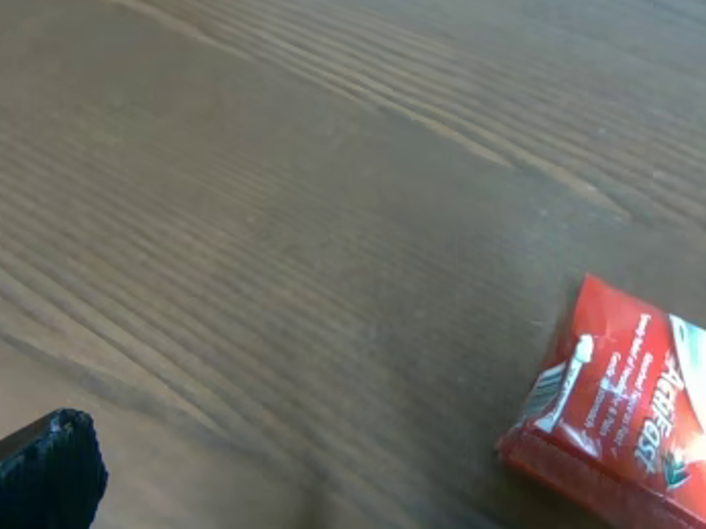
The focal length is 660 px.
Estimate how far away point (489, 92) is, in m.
0.373
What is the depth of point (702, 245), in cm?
30.7
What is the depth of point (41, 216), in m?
0.284
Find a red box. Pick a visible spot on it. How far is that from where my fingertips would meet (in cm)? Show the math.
Where the fingertips would meet: at (391, 442), depth ≈ 9.5 cm
Red box: at (643, 387), depth ≈ 21.5 cm
Ahead = object depth − fingertip depth = 21.5 − 9.5 = 12.0 cm
Right of the fingertips ≈ 8.1 cm
Down from the fingertips ≈ 2.5 cm
Straight-line distance = √(ahead² + right² + down²) = √(12.0² + 8.1² + 2.5²) = 14.7 cm
